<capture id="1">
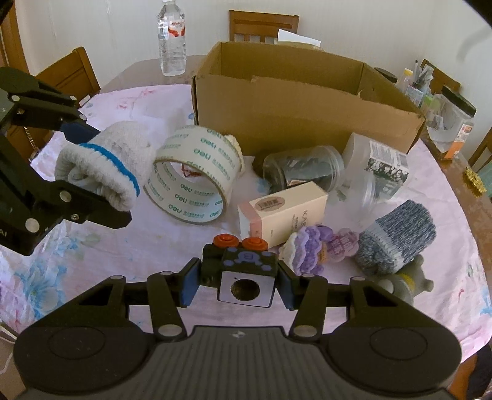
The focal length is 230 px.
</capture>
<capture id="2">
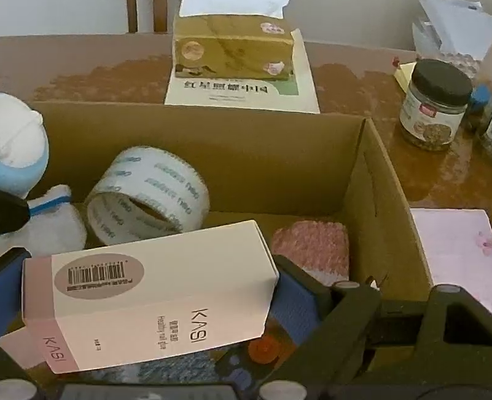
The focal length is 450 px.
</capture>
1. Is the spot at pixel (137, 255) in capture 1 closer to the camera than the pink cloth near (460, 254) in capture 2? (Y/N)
Y.
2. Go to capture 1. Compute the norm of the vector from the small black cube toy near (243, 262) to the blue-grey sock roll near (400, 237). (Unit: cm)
About 13.8 cm.
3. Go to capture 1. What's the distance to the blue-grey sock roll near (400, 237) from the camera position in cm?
About 15.8 cm.
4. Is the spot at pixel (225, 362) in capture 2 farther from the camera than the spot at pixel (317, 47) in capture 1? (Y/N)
N.
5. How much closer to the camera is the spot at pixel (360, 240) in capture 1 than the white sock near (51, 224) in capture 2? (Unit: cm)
12.5 cm.
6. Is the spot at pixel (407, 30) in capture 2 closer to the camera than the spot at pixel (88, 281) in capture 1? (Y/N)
N.
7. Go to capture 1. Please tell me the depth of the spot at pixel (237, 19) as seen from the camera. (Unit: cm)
About 93.1 cm.
